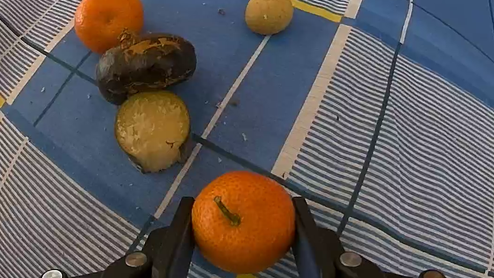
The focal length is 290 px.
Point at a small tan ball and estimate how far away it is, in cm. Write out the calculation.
Location: (269, 11)
Edges: (247, 2), (289, 23)
Span in pixels = √((289 − 247)² + (23 − 2)²) = 47 px
Actual span ≈ 2.6 cm
Depth = focal length × actual span ÷ span in pixels = 290 × 2.6 ÷ 47 = 16.0 cm
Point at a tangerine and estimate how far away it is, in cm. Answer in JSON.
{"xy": [244, 221], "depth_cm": 9.2}
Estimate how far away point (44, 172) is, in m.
0.129
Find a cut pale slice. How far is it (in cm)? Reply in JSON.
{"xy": [153, 131], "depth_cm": 11.4}
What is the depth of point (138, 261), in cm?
7.5
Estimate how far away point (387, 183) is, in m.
0.125
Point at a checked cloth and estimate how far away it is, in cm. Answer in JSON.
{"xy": [435, 82], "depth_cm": 14.7}
